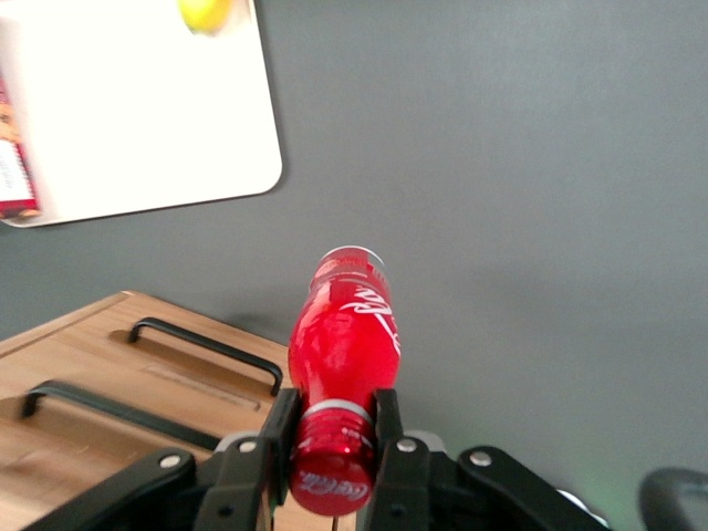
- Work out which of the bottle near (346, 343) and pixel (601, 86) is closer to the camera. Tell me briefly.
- I'd say the bottle near (346, 343).
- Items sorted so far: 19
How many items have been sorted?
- 19 items
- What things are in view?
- Red bottle, wooden drawers, white board, yellow object, red package
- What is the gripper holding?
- It is holding a red Coca-Cola bottle.
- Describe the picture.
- A black gripper holds a red bottle above a grey surface, near a wooden unit with black handles and a white board with items on it.
